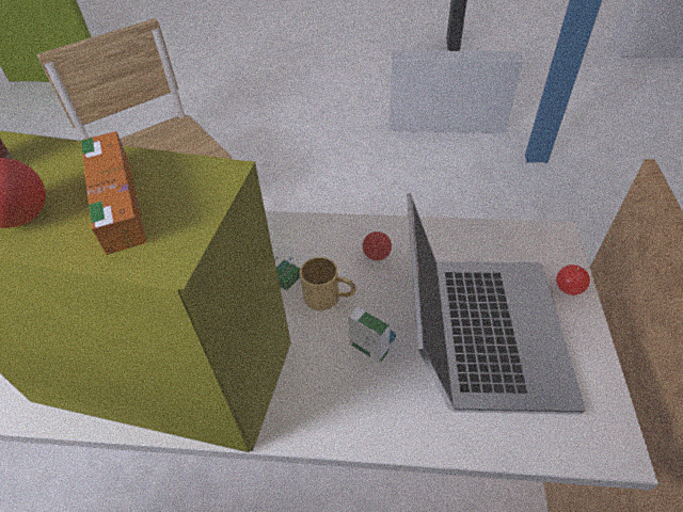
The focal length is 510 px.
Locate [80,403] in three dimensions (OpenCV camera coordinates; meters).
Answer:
(-0.423, 0.239, 0.819)

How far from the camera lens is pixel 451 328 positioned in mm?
934

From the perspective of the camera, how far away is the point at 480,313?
3.130 ft

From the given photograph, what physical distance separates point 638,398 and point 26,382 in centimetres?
109.9

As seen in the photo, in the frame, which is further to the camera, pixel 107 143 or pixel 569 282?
pixel 569 282

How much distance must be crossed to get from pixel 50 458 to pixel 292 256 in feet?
3.94

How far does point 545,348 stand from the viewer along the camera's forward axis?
2.952 ft

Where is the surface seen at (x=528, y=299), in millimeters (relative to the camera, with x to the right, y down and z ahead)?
(360, 83, 973)

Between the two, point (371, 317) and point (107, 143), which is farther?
point (371, 317)

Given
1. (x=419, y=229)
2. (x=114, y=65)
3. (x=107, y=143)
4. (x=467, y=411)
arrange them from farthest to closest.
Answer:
(x=114, y=65) > (x=419, y=229) > (x=467, y=411) > (x=107, y=143)

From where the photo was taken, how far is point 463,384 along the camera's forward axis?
857 millimetres

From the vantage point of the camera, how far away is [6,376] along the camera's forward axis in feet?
2.63

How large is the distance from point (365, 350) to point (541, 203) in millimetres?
1738

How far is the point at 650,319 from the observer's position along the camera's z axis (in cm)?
95.7

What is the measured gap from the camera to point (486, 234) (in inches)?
43.68

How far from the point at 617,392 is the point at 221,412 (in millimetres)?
649

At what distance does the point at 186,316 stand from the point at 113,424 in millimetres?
442

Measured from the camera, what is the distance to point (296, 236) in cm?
112.5

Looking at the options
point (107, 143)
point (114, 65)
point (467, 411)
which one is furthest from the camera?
point (114, 65)

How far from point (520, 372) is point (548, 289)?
20.4 cm

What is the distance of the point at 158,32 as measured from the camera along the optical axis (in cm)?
183.3

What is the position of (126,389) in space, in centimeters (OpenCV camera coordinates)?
(-30.8, 19.2, 72.5)

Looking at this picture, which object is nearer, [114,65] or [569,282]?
[569,282]
